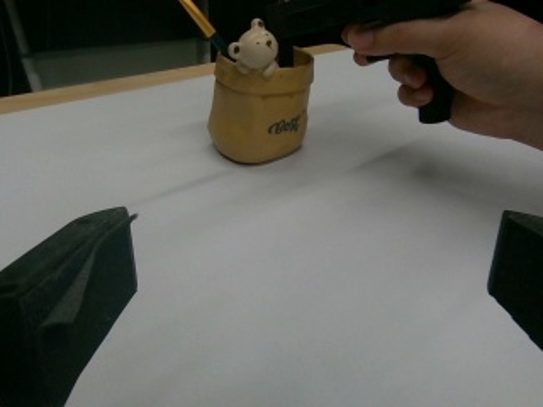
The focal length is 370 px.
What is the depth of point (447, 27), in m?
0.23
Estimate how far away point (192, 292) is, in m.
0.20
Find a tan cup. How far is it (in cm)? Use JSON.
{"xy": [258, 112], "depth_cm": 27.3}
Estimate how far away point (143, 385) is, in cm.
15.6
